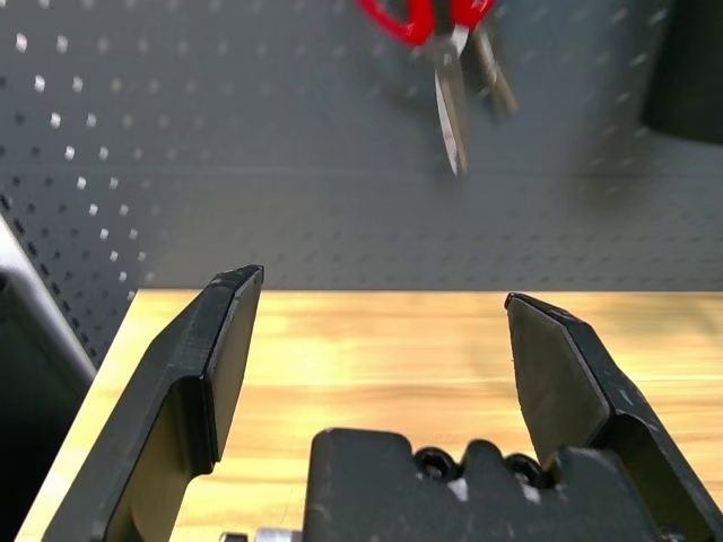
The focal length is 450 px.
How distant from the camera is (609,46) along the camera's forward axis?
0.230 m

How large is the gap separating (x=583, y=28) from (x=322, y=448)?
0.249m

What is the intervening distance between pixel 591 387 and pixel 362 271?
25.5 cm

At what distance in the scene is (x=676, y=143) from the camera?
270 millimetres

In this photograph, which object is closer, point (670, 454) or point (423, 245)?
point (670, 454)

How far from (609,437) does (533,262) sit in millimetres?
270

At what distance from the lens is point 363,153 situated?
0.266m

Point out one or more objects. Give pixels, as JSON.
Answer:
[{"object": "scissors", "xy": [435, 17]}]

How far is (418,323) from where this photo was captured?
0.355 m

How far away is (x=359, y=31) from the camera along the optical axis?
221 mm

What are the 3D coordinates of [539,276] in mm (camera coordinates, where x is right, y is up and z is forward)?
(139, -2, 342)

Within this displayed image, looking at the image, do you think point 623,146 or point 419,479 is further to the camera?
point 623,146

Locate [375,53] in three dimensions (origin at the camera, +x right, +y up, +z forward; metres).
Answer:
(0.009, 0.114, 0.228)

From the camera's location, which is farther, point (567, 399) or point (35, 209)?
point (35, 209)

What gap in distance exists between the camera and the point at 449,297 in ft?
1.185

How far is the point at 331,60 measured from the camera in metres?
0.230

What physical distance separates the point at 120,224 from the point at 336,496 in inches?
11.45

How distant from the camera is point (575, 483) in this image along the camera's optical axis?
6.1 centimetres
